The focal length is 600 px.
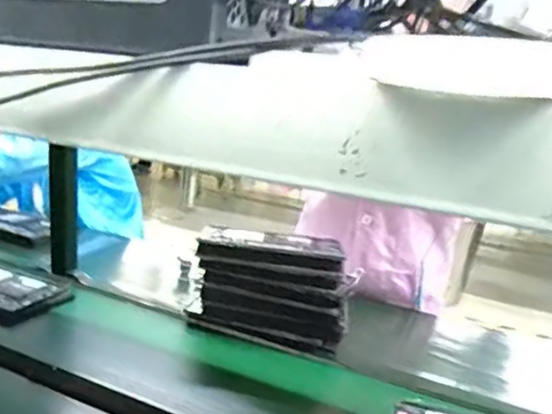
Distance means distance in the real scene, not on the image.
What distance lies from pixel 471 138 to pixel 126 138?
0.167 metres

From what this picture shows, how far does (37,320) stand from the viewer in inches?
42.02

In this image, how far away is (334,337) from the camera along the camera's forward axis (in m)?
1.051

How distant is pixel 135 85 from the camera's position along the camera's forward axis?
1.037 ft

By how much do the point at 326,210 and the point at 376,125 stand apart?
1.075 m

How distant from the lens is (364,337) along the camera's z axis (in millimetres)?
1364

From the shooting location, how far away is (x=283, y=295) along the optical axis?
1.040 m

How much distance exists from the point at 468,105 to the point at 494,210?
43 millimetres

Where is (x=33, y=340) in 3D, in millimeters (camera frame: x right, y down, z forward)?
(-463, 252, 1055)

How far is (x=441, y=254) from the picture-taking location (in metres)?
1.322

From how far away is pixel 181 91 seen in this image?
31.1cm

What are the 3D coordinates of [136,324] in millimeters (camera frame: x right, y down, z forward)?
(-265, 223, 1090)

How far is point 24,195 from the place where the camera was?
1.708 metres

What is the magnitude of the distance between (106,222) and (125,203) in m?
0.082

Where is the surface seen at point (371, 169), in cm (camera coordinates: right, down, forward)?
(3.9, -1.4, 28.7)

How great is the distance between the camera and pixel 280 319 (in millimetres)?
1047

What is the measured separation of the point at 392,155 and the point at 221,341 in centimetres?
85.4
